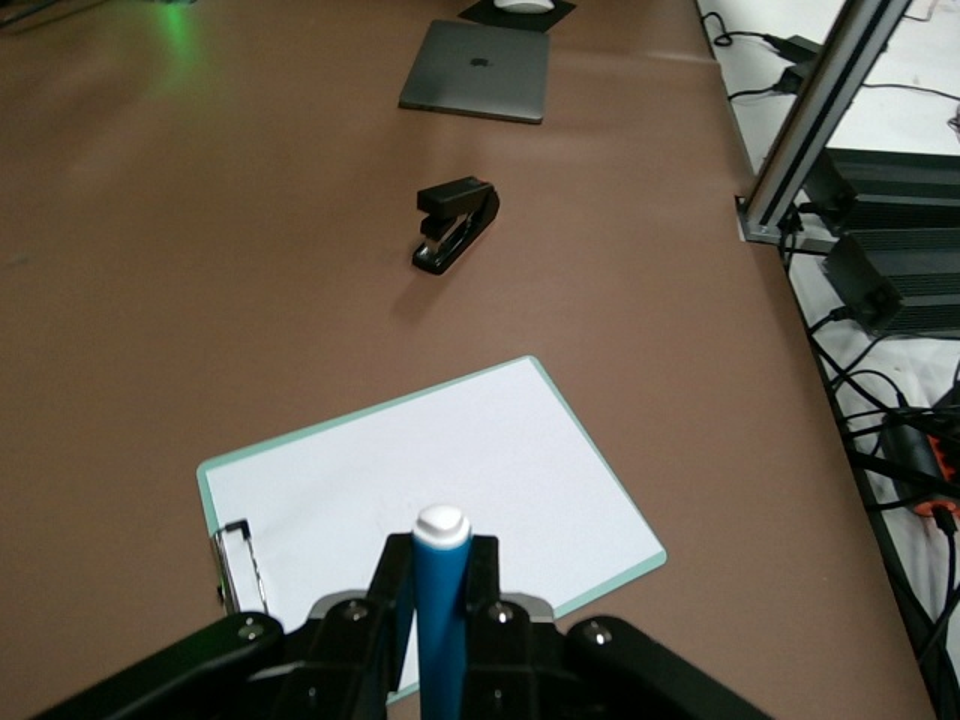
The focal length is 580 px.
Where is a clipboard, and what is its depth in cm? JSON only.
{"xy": [305, 503], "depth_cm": 44.7}
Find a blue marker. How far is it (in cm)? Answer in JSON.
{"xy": [441, 531], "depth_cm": 14.5}
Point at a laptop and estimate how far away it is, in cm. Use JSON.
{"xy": [482, 71], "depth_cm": 91.5}
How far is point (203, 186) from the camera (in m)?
0.687
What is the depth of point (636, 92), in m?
0.936
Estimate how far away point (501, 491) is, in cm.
46.8
